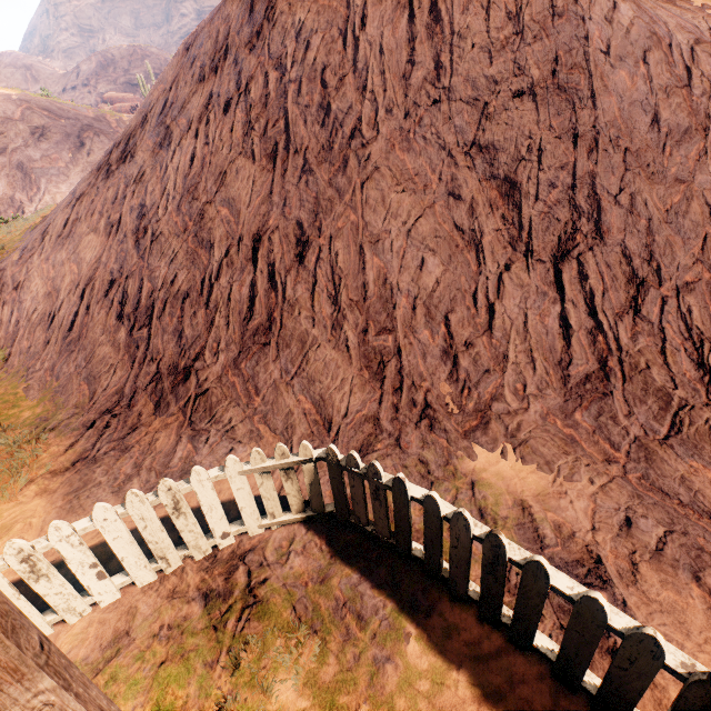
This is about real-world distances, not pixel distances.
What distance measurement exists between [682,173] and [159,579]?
717cm

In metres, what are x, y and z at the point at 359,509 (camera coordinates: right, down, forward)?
(0.04, 1.41, 3.26)

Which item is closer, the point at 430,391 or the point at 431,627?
the point at 431,627

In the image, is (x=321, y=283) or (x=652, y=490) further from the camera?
(x=321, y=283)

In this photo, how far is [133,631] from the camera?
113 inches

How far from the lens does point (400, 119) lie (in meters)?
4.98

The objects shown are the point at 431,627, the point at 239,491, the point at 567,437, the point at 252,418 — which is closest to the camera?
the point at 431,627

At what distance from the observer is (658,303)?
163 inches

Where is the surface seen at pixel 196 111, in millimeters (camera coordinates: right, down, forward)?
(-3297, -5043, 7352)

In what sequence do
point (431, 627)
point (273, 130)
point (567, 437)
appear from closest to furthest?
point (431, 627), point (567, 437), point (273, 130)

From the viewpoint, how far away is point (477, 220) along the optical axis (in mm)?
4707

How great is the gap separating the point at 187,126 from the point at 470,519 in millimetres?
8805

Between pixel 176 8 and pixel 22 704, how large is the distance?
95451mm

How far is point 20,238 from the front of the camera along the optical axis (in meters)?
10.5

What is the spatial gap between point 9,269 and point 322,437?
9.66 metres

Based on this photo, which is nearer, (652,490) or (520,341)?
(652,490)

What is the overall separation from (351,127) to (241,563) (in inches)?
225

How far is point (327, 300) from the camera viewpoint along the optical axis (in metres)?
4.97

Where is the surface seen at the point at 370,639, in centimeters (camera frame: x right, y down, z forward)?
(11, 212, 265)

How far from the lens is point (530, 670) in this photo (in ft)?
7.89

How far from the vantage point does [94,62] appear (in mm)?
53844

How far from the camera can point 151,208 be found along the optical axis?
23.3 ft

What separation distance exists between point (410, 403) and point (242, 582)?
253 cm
